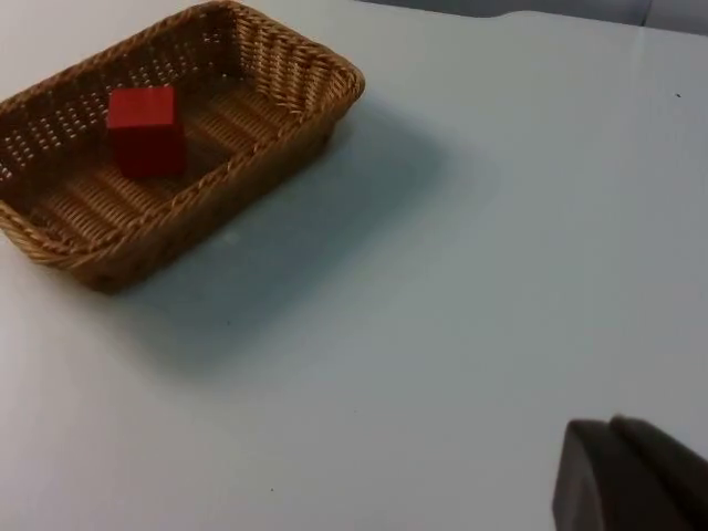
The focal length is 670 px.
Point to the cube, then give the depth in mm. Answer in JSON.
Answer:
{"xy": [144, 131], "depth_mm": 524}

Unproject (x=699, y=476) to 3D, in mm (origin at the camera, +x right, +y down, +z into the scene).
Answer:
(50, 27, 97)

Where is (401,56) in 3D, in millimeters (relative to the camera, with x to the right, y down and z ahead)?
(49, -235, 697)

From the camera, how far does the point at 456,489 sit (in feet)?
1.300

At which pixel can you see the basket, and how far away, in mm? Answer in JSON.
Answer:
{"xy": [220, 178], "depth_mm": 483}

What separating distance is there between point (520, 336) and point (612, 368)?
6.2 cm

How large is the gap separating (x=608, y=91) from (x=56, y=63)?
54.6 centimetres

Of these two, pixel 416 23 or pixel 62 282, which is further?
pixel 416 23

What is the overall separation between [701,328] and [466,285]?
163 mm

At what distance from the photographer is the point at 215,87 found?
643 millimetres

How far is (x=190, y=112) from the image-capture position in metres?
0.620

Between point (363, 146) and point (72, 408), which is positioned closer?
point (72, 408)

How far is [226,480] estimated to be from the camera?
401 mm

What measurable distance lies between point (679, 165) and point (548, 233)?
151 mm

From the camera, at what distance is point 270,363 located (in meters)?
0.454

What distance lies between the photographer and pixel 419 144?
605 mm

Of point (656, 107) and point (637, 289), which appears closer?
point (637, 289)

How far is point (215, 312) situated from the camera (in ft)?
1.581

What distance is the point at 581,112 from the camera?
633 millimetres
